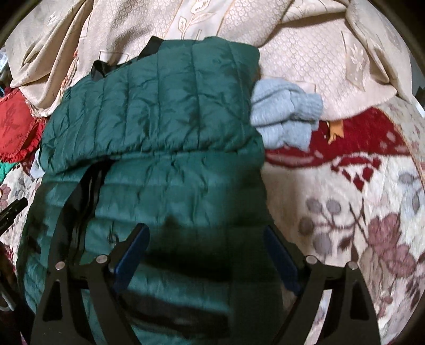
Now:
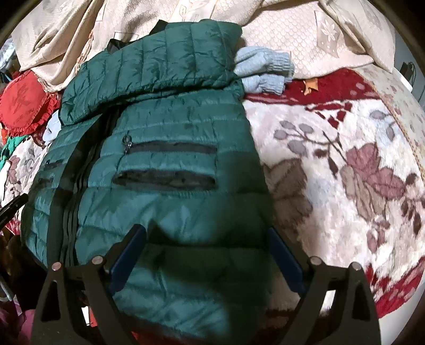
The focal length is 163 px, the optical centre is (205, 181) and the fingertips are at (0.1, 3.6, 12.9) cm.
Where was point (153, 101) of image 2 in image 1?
[143, 166]
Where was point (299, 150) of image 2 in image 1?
[324, 249]
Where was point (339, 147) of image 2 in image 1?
[363, 223]
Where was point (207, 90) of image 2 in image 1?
[215, 153]
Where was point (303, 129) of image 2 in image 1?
[330, 209]
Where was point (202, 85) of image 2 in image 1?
[209, 148]
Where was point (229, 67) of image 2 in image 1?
[246, 118]
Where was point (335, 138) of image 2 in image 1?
[360, 211]
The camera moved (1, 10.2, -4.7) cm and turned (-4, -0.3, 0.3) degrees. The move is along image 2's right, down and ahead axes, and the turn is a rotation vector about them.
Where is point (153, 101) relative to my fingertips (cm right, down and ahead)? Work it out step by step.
Match in image 1: (143, 166)
Lens distortion: too large to triangulate
Depth by eye ≈ 24.1 cm
Right of the camera ≈ -8.8 cm
Down from the camera ≈ -13.5 cm
From the fingertips = (right, down, depth) - fingertips = (-8.8, -13.5, 24.1) - (0.1, 3.6, 12.9) = (-8.9, -17.1, 11.2) cm
If I closed now, would that point be between the fingertips? no
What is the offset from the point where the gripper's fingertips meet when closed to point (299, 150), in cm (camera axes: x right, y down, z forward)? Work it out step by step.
Match in image 1: (324, 249)
Lens distortion: too large to triangulate
Depth by eye ≈ 18.2 cm
Right of the camera ≈ 12.1 cm
Down from the camera ≈ -3.9 cm
From the fingertips = (right, down, depth) - fingertips = (12.1, -3.9, 18.2) - (0.1, 3.6, 12.9) = (12.0, -7.5, 5.3) cm
If I closed now, would that point be between the fingertips? no
